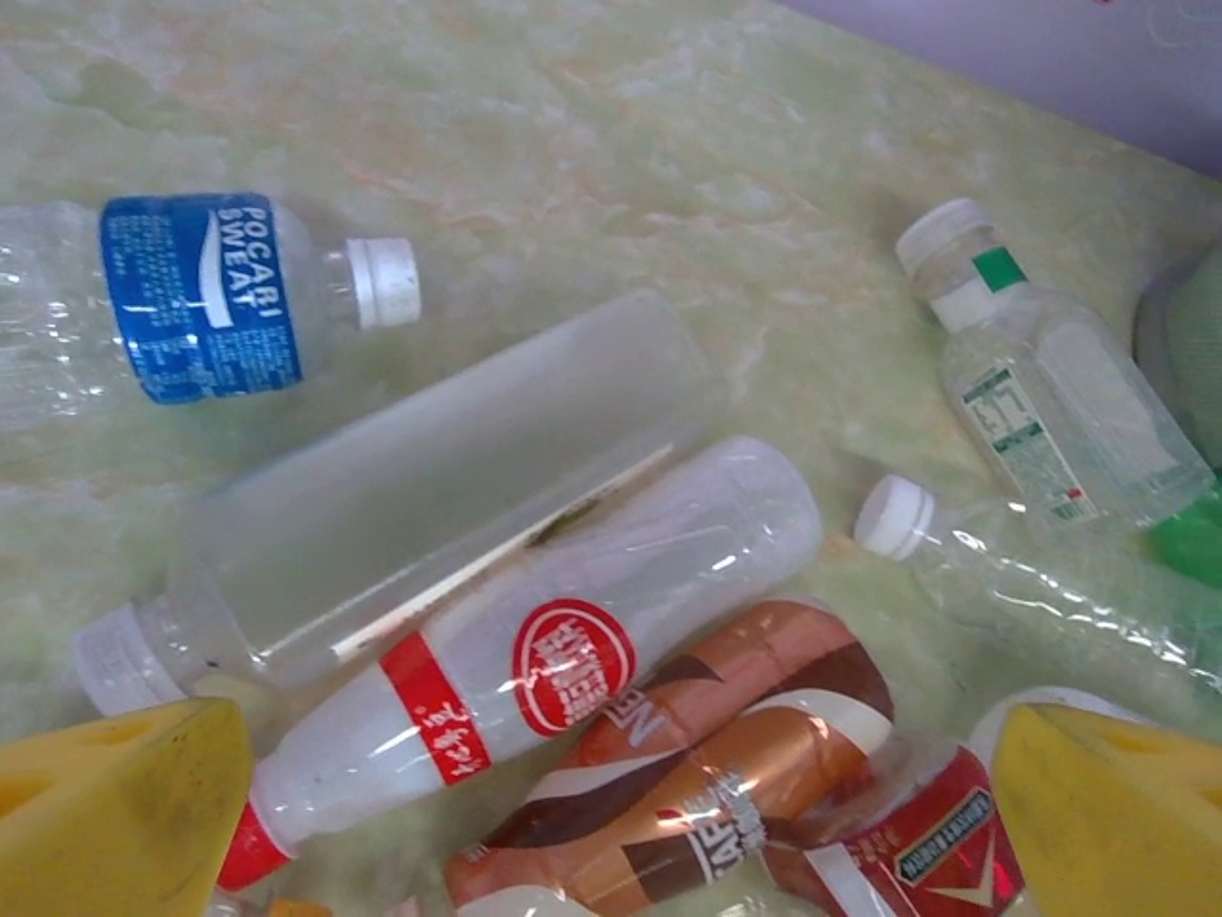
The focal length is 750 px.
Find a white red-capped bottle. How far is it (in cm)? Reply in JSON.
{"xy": [531, 650], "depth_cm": 21.0}
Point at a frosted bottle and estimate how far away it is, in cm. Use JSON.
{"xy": [325, 549], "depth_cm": 20.5}
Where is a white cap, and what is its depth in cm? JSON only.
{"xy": [384, 262], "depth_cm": 24.8}
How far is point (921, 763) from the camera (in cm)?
22.0
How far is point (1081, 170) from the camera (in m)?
0.457
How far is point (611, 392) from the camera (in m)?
0.251
